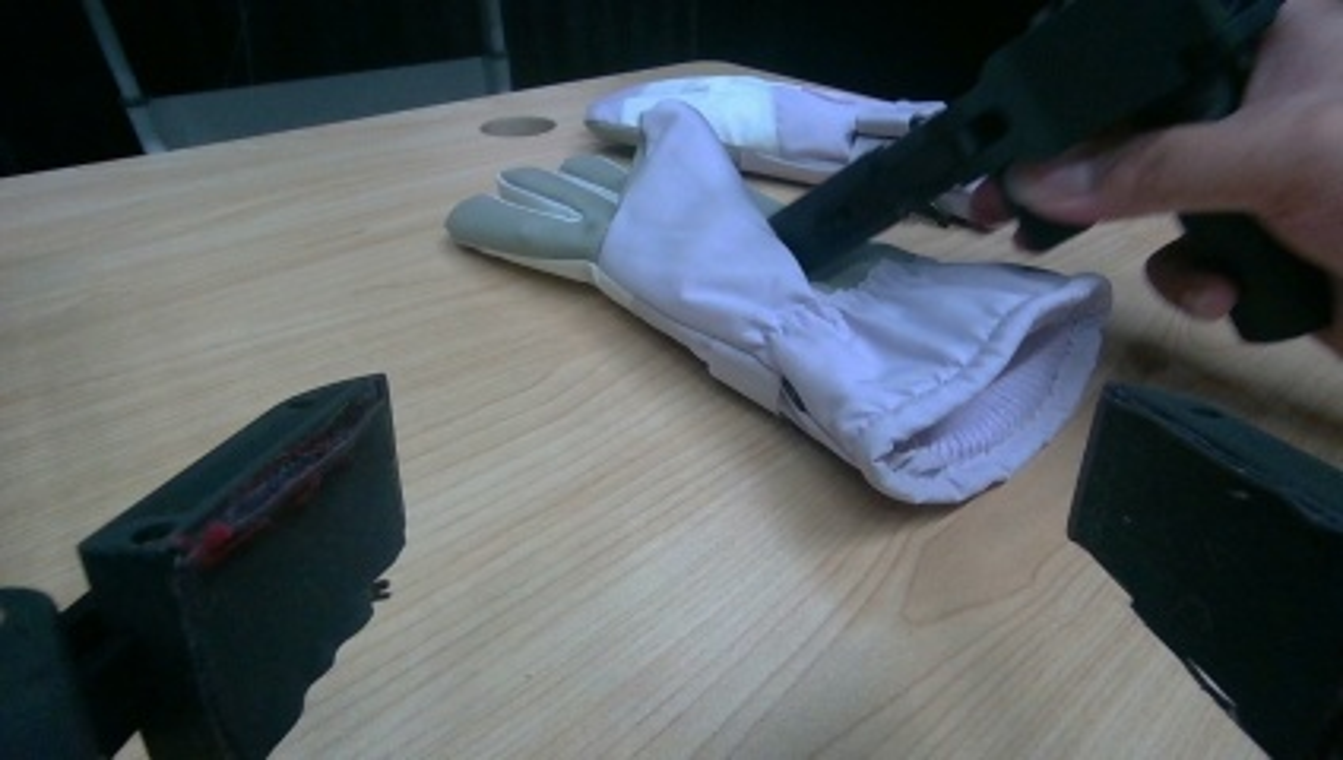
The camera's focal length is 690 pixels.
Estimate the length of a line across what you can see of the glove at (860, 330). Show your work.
Physical size ≈ 22.5 cm
Edges: (501, 179), (1065, 416)
Apparent size = sqrt((1065 - 501)^2 + (416 - 179)^2) = 612 px
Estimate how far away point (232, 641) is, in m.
0.06
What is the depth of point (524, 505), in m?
0.18
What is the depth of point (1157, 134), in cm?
16.8
